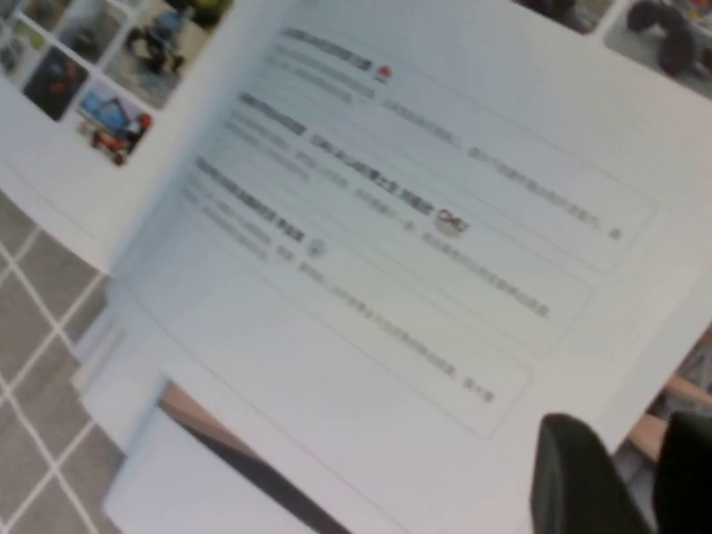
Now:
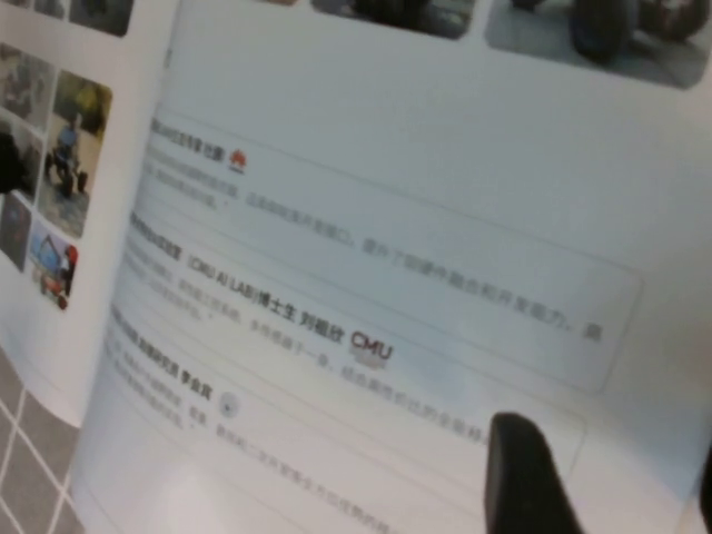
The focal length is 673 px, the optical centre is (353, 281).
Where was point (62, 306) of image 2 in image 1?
[119, 162]
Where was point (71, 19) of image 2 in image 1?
out of view
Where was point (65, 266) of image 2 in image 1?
[133, 129]
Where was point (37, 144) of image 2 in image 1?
[135, 19]
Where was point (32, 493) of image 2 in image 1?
[16, 326]
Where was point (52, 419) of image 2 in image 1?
[64, 263]
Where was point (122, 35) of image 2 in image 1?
out of view
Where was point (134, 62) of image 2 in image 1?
out of view
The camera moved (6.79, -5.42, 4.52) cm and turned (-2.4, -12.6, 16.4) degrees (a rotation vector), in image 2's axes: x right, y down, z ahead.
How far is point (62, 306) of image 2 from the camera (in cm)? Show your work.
In image 1: (119, 162)
Lens distortion: small
With the camera's turn undone = (119, 162) rotated by (2.4, 12.6, -16.4) degrees = (246, 188)
Parallax in x = 246 - 62 = 184 px
Pixels from centre = 246 - 353 = -107 px
Depth = (focal length * move right - pixels from centre * move ahead) / parallax = (673 * 6.79 - (-107) * 4.52) / 184 = (4569.67 - (-483.64)) / 184 = 5053.31 / 184 = 27.5 cm
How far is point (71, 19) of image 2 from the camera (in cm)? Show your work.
In image 1: out of view, so can't triangulate
Depth: about 26.3 cm
